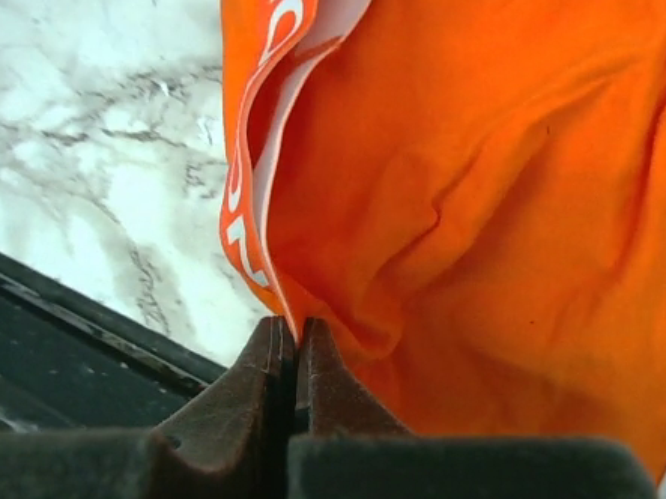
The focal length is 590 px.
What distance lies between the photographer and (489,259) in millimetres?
163

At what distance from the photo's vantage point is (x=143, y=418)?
0.853 feet

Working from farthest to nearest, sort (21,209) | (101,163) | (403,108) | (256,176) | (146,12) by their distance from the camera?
(21,209) > (101,163) > (146,12) > (403,108) > (256,176)

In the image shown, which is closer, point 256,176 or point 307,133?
point 256,176

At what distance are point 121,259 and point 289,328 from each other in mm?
149

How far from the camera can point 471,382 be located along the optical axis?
172 millimetres

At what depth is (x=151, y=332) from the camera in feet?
0.831

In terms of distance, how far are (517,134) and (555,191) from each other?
18mm

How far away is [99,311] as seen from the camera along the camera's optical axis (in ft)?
0.878

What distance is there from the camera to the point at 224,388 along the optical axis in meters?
0.096

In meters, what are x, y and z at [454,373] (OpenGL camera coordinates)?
(0.036, -0.036, -0.173)

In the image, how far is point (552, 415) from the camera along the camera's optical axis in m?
0.164

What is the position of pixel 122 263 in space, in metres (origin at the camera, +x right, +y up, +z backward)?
(-0.092, -0.006, -0.255)

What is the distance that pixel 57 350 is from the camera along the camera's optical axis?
285 millimetres

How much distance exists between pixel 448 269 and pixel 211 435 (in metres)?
0.105

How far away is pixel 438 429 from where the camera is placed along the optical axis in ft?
0.590

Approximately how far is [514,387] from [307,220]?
76 millimetres

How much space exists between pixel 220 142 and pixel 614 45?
5.37 inches

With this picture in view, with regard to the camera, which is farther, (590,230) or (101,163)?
(101,163)

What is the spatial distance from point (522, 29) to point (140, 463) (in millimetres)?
155

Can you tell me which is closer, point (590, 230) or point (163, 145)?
point (590, 230)

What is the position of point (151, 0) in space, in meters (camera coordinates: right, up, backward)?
(-0.072, 0.099, -0.232)

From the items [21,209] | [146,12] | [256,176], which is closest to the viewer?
[256,176]
